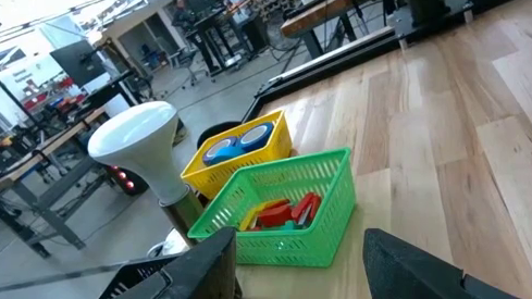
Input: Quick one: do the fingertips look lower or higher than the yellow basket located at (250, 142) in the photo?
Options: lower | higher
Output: lower
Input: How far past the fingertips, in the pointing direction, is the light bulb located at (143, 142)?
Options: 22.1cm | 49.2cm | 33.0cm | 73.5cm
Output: 22.1cm
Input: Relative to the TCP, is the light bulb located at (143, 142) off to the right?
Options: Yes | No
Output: No
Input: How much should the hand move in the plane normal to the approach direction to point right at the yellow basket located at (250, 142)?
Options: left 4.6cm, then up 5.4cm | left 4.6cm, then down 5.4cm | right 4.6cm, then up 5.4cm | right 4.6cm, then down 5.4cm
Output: left 4.6cm, then down 5.4cm
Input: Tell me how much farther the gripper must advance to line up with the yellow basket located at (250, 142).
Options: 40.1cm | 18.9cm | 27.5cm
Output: 40.1cm
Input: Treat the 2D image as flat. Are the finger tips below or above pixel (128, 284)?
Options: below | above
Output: above
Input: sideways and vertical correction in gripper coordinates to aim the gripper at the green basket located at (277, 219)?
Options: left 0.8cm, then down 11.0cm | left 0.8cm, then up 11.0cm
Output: left 0.8cm, then down 11.0cm
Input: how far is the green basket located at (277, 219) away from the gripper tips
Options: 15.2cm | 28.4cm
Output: 28.4cm
